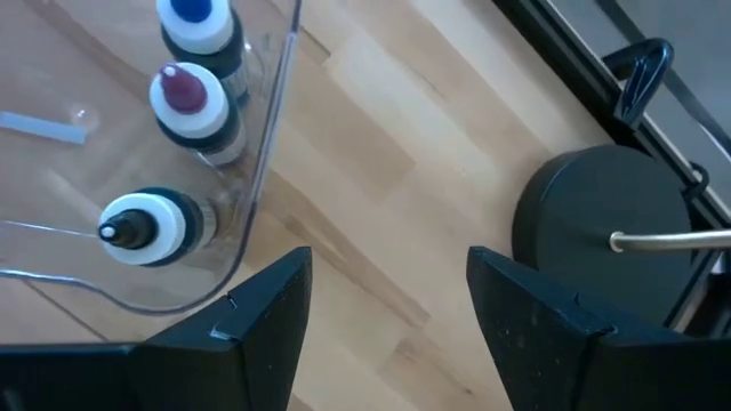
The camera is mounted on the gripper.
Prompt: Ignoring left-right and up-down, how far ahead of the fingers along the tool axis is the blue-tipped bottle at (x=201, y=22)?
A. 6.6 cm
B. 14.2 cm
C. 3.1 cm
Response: A.

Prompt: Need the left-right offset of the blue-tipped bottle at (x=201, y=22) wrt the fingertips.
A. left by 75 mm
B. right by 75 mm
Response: A.

